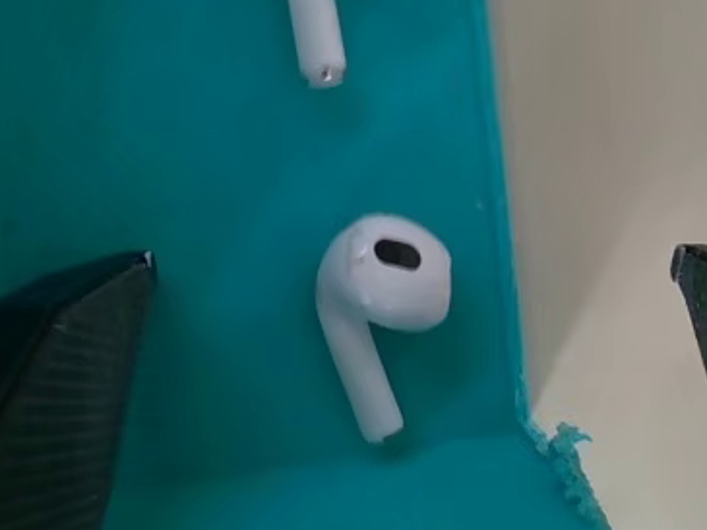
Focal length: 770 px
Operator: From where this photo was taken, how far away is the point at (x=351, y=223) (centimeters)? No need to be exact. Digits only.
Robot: 11
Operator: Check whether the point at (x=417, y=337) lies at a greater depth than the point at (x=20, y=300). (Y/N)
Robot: Y
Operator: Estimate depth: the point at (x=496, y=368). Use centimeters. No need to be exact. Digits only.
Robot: 12
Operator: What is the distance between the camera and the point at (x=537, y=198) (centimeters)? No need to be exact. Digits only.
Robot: 12
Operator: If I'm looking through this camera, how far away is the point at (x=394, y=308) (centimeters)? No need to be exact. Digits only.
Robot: 10
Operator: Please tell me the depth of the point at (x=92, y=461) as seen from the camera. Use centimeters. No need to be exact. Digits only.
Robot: 8
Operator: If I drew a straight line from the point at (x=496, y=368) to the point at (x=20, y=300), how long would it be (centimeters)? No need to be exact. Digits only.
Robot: 7
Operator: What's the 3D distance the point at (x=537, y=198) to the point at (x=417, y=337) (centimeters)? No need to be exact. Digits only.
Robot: 3
